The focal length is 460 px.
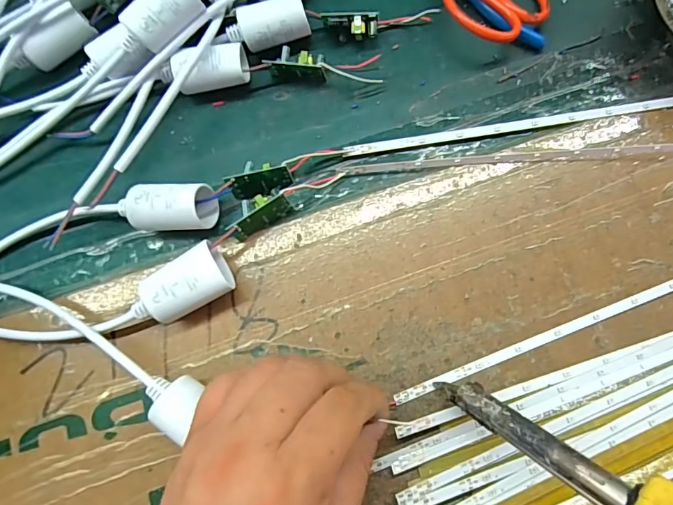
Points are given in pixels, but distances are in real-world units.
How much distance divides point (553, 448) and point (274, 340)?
15.9 cm

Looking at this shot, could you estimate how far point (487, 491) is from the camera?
0.237m

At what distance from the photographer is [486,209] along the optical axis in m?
0.279

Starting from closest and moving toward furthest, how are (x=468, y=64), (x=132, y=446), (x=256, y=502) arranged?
1. (x=256, y=502)
2. (x=132, y=446)
3. (x=468, y=64)

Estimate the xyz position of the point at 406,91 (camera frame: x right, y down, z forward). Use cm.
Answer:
(4.9, -11.0, 30.9)

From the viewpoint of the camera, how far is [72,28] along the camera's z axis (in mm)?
325

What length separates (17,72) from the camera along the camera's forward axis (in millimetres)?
335

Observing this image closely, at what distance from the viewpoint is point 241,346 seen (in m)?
0.281

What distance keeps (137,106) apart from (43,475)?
0.215 m

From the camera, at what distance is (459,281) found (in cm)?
27.2

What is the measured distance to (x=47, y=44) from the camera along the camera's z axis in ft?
1.065

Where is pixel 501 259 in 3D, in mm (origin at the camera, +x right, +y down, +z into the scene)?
(102, 4, 272)

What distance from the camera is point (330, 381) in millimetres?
218

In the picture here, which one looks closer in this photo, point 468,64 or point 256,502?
point 256,502

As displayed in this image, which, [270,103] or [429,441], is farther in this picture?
[270,103]

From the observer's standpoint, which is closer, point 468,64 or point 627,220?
point 627,220

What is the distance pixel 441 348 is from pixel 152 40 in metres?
0.251

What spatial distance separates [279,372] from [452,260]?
0.123 meters

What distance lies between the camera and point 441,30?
0.314m

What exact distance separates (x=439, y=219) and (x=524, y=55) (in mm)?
138

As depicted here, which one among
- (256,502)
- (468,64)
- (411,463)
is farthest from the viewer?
(468,64)

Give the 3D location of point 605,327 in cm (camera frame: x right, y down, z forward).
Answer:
(16.0, 4.5, 25.6)

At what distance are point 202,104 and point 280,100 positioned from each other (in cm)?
5.3
